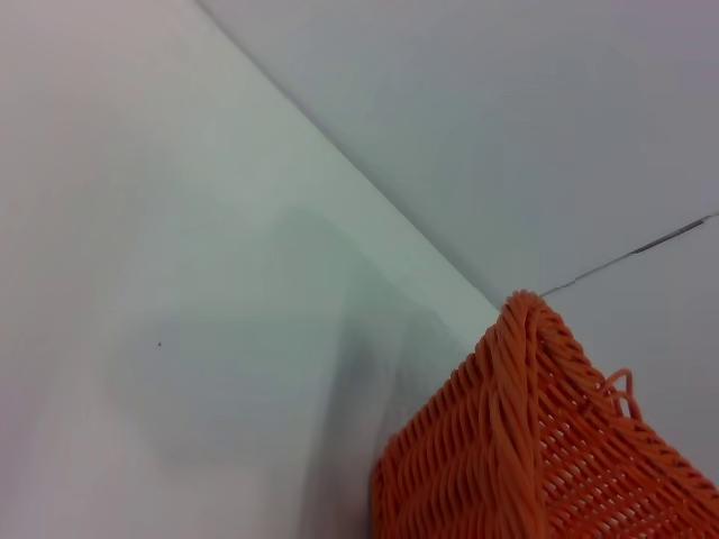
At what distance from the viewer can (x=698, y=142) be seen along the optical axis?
39.1 centimetres

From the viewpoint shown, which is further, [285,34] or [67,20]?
[285,34]

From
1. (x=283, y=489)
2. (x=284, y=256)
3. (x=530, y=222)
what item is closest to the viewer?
(x=283, y=489)

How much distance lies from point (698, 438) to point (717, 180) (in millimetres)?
256

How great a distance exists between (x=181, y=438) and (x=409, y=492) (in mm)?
90

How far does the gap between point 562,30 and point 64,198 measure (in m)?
0.262

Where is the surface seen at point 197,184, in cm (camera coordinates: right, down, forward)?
(-7.0, -4.0, 31.1)

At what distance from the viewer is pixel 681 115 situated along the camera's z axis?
0.382 metres

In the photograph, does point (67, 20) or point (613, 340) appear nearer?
point (67, 20)

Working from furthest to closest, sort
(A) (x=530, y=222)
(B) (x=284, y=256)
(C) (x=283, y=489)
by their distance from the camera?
(A) (x=530, y=222)
(B) (x=284, y=256)
(C) (x=283, y=489)

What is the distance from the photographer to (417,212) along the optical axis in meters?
0.454

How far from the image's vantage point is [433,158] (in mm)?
424

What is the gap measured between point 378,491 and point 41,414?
0.144m

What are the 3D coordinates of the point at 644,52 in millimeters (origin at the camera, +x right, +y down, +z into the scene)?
(153, -116, 363)

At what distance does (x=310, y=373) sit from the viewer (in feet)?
1.006

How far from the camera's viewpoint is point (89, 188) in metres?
0.263

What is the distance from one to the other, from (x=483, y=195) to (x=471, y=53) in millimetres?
94

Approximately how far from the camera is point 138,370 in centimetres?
23.7

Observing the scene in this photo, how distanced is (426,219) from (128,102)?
0.710 ft

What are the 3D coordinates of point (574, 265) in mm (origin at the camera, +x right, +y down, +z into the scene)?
(150, -5, 463)

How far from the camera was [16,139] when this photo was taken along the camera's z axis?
24.9cm

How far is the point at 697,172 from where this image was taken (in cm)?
40.4

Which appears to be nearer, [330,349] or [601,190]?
[330,349]
